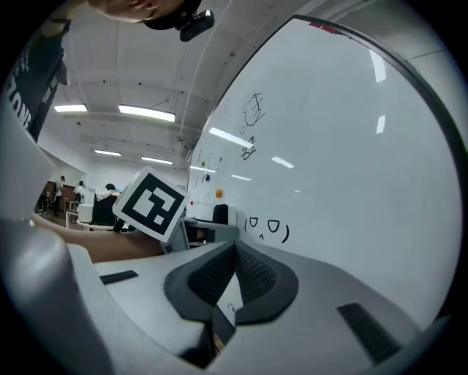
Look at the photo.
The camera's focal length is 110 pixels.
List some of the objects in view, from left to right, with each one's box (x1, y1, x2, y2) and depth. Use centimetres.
1. black and white marker cube: [113, 166, 189, 242], 10.0 cm
2. gray desk: [161, 218, 239, 253], 11.3 cm
3. fluorescent ceiling light: [209, 127, 253, 149], 47.0 cm

